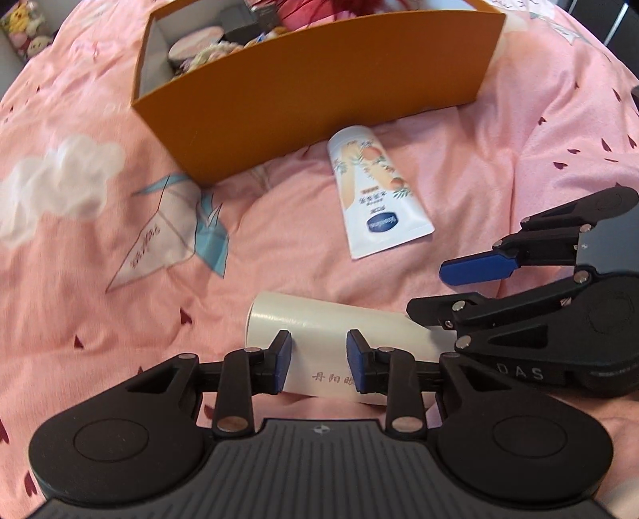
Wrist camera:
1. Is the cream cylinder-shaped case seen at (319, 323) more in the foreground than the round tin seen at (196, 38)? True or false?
True
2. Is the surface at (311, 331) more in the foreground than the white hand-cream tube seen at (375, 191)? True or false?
True
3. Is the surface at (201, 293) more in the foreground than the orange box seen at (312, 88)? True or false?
False
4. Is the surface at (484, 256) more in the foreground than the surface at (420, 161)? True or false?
True
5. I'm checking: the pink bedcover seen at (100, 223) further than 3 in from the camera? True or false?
True
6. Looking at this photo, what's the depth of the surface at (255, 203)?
Approx. 9.4 in
